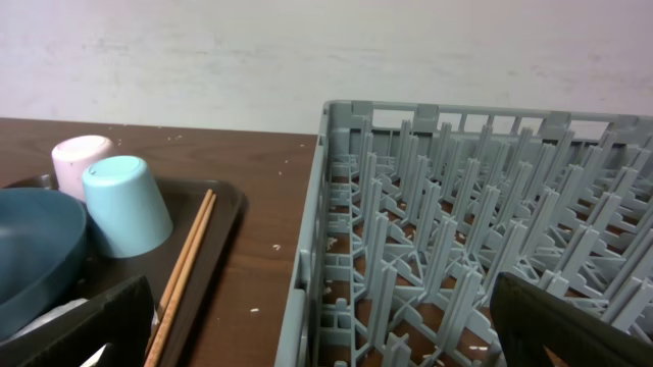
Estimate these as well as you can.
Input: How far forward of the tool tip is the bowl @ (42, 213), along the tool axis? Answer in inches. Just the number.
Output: 8.8
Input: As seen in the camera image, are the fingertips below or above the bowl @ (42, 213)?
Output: below
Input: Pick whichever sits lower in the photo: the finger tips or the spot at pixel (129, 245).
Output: the finger tips
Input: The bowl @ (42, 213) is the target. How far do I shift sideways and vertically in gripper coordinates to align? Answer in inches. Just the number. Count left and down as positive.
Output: [11.7, 4.0]
